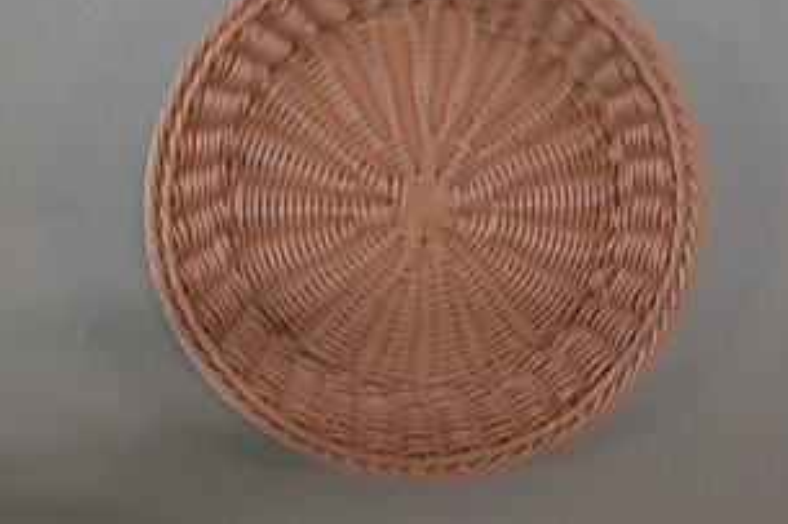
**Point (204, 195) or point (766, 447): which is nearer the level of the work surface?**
It's point (766, 447).

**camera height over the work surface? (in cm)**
The camera is at 57.9 cm.

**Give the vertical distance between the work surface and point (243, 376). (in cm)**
Its height is 4.6 cm.

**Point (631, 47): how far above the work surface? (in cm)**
Its height is 5.0 cm.

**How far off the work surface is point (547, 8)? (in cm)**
It's 3.4 cm up.

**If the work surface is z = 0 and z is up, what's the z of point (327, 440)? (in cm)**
Its height is 5.1 cm.

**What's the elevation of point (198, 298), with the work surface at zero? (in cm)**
It's 4.3 cm up.

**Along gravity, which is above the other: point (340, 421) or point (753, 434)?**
It's point (340, 421).

